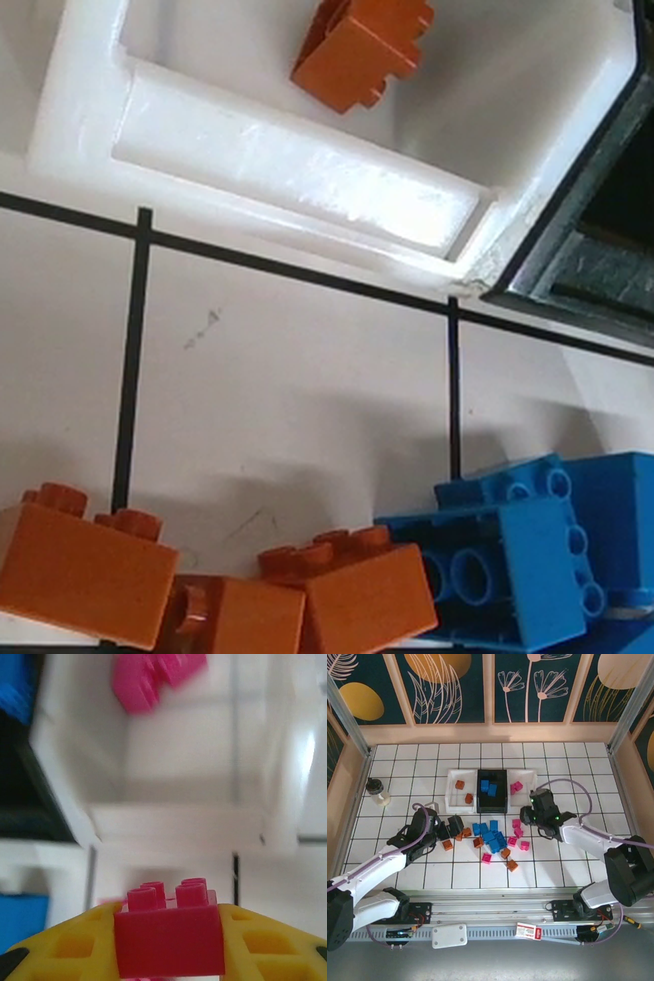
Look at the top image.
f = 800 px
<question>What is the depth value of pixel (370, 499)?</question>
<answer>Approximately 8.5 inches.</answer>
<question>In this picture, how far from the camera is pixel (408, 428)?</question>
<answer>Its depth is about 9.0 inches.</answer>
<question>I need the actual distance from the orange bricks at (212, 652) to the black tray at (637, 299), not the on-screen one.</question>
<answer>Straight line: 6.4 inches.</answer>
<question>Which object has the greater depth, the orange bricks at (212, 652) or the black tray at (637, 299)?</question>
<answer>It would be the black tray.</answer>
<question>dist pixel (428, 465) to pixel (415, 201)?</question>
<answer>~3.1 inches</answer>
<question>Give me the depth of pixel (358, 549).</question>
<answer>It's 7.0 inches away.</answer>
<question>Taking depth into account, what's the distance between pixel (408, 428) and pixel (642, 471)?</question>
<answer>They're about 2.6 inches apart.</answer>
